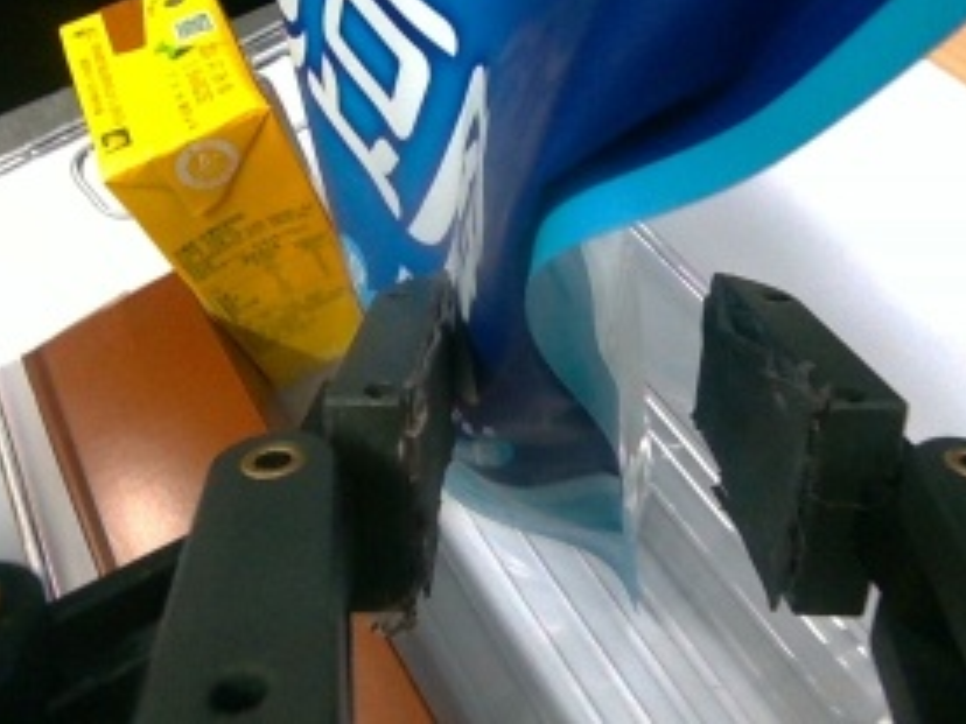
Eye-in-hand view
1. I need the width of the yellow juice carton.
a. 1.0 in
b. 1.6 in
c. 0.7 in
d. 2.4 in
b
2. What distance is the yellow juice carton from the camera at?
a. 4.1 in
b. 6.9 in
b
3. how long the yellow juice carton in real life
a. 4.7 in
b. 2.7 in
a
